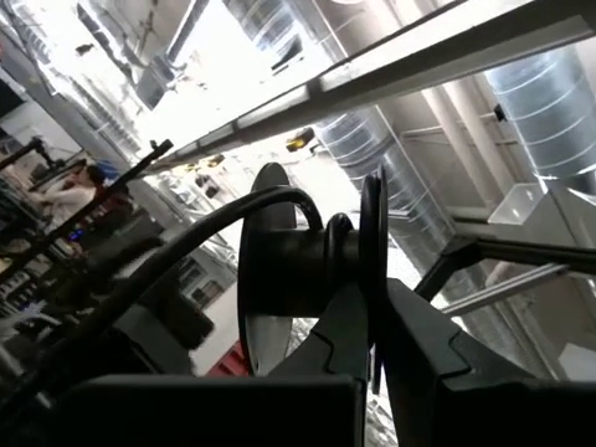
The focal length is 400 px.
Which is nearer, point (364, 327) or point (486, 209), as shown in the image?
point (364, 327)

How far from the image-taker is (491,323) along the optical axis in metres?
3.29

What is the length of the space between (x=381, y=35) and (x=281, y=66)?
75.1cm

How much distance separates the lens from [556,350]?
10.682 feet

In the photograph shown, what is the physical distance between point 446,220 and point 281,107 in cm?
170.6

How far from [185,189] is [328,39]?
140.73 inches

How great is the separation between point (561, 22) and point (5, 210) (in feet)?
11.15

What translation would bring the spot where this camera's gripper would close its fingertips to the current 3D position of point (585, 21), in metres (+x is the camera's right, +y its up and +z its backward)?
(0.643, 0.486, -0.762)

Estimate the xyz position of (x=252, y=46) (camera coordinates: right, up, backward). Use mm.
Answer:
(-303, 1204, -2771)

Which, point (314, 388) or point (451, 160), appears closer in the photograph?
point (314, 388)

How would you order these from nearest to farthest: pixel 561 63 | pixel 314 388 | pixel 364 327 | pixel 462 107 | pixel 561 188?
pixel 314 388
pixel 364 327
pixel 561 63
pixel 561 188
pixel 462 107

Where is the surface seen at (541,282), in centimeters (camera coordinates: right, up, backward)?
(40.2, -9.7, -62.8)

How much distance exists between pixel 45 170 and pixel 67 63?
219.1 centimetres

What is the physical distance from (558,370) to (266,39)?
3.38m

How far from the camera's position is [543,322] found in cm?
318.6

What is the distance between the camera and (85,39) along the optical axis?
5.10 meters

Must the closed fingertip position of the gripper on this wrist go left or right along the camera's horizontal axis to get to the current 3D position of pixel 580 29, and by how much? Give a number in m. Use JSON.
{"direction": "right", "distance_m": 0.643}

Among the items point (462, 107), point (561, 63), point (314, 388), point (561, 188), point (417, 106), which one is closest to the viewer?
point (314, 388)

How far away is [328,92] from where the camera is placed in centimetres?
190.9

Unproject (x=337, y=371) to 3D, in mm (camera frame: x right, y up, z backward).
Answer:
(6, -22, -59)

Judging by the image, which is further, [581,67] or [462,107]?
[462,107]

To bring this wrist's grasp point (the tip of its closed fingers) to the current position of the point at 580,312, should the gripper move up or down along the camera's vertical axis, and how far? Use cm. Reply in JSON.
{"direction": "down", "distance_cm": 69.6}

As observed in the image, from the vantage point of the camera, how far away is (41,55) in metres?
5.02

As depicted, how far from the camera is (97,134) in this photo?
5334 mm

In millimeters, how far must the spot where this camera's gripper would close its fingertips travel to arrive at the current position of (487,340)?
3780

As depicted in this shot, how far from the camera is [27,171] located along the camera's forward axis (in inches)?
137.82

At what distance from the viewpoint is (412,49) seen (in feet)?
4.34
